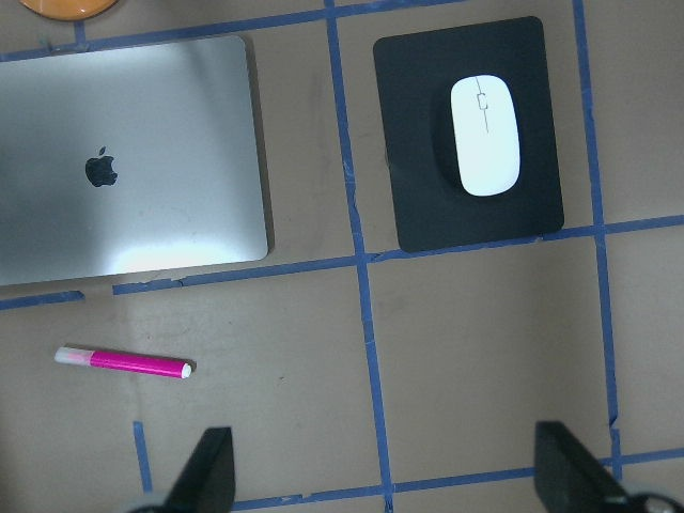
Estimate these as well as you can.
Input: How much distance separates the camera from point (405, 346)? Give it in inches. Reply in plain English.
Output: Point (405, 346) appears at a camera distance of 19.8 inches.
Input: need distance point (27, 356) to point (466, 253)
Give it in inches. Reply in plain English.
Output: The distance of point (27, 356) from point (466, 253) is about 18.0 inches.
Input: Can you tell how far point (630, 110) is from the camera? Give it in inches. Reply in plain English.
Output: The camera sees point (630, 110) at a depth of 19.1 inches.
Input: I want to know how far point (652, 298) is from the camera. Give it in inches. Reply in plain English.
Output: In camera coordinates, point (652, 298) has a depth of 19.7 inches.
